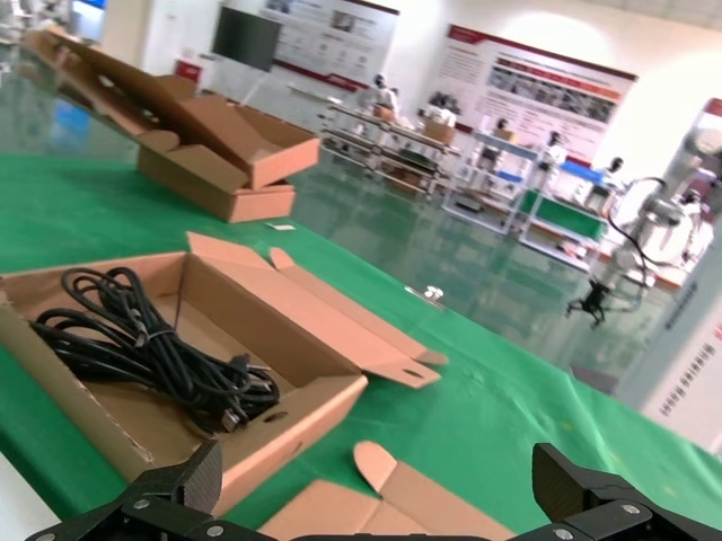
* **pixel (642,69)/pixel (144,458) farther from lens:** Pixel (642,69)
* **d(pixel (289,489), pixel (520,180)):** 4.32 metres
* **estimated depth of pixel (87,455):** 0.28 metres
* **further back: pixel (289,489) or pixel (520,180):** Pixel (520,180)
* **pixel (657,140) z distance from camera:** 4.00 metres
* **measured depth of pixel (411,62):** 4.67 metres
